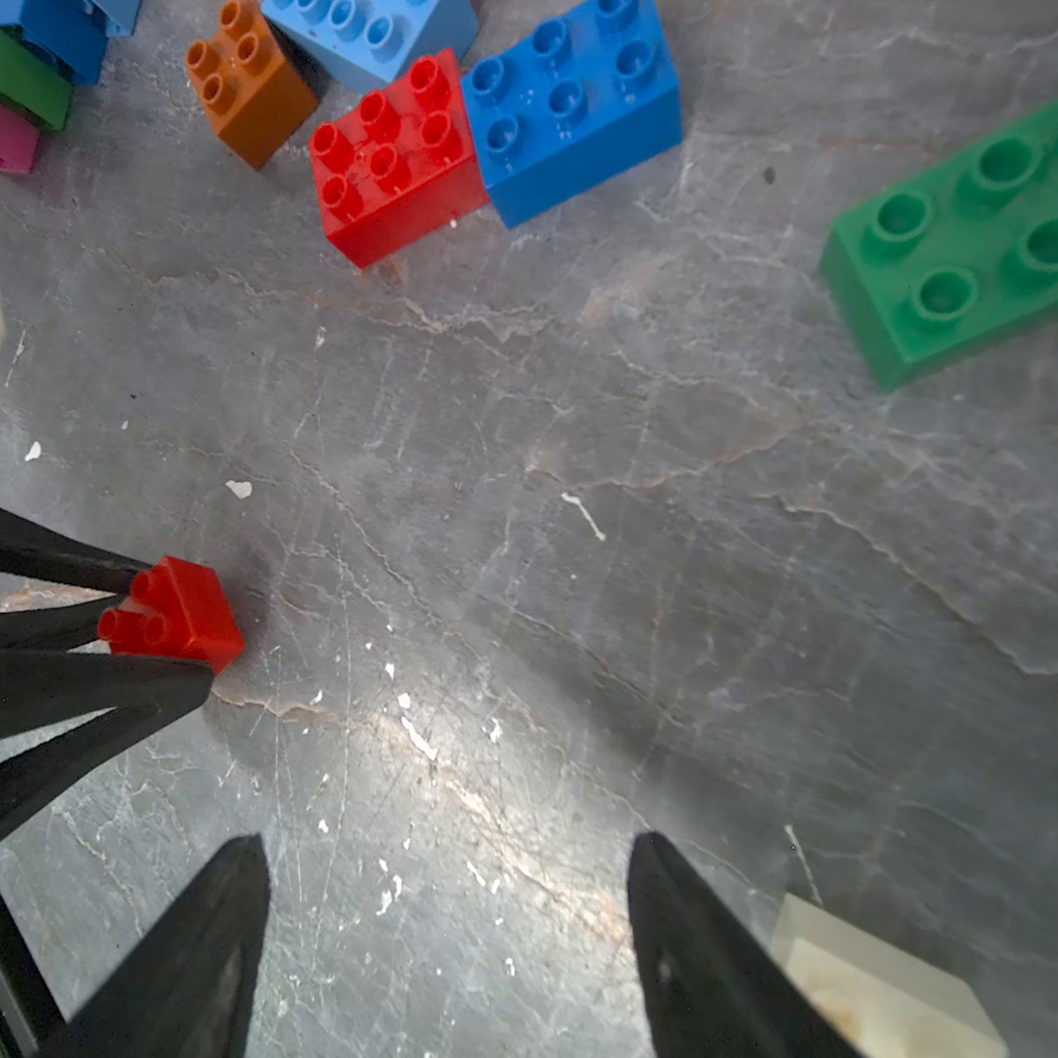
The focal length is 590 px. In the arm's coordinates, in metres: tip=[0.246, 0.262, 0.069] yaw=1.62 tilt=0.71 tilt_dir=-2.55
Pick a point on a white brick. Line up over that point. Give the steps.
White brick: at (876, 989)
Where the gripper would land: (545, 773)
Offset right in the image ≈ 0.065 m
Offset up in the image ≈ -0.023 m
Image right, in the arm's axes = (cos(yaw), sin(yaw)) = (cos(1.62), sin(1.62)) = (-0.049, 0.999)
Image up, in the arm's axes = (-sin(yaw), cos(yaw)) = (-0.999, -0.049)
Move = offset right * image right + offset up * image up = 0.065 * (-0.049, 0.999) + (-0.023) * (-0.999, -0.049) = (0.020, 0.066) m
Target = tip + move = (0.246, 0.262) + (0.020, 0.066) = (0.266, 0.328) m
Distance to move = sqrt(0.020^2 + 0.066^2) = 0.069 m
Lined up before the move (within 0.02 m)? 0.069 >= 0.02, so no
